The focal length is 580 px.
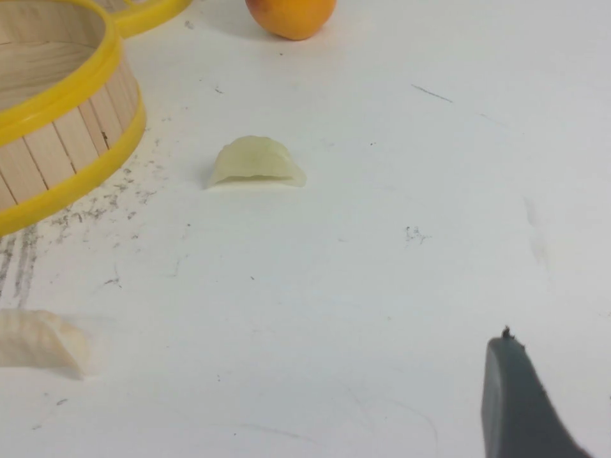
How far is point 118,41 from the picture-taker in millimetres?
391

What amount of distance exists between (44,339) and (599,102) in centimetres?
36.8

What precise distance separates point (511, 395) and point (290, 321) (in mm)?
197

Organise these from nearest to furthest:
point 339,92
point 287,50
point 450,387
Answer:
1. point 450,387
2. point 339,92
3. point 287,50

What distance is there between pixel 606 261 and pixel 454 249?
0.248 ft

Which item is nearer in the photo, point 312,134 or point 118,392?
point 118,392

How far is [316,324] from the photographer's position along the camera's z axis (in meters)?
0.28

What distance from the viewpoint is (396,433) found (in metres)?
0.23

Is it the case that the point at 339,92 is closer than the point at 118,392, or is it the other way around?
the point at 118,392

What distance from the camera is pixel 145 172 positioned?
383mm

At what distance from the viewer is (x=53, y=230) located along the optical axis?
1.146 ft

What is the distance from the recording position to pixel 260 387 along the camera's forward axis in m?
0.26

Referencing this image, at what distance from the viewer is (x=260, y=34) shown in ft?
1.72

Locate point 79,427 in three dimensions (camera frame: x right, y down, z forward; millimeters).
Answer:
(-95, 84, 251)

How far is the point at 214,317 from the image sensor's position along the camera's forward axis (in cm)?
28.7

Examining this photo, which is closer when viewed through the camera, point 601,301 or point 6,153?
point 601,301

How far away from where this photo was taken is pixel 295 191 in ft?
1.16

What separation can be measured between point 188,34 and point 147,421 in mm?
386

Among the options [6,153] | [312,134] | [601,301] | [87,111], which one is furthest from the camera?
[312,134]

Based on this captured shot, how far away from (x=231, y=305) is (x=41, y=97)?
0.520ft

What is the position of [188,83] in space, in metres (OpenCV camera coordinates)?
(-0.092, -0.115, 0.468)

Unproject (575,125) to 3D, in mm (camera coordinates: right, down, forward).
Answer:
(178, -68, 374)

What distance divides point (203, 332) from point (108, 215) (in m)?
0.12
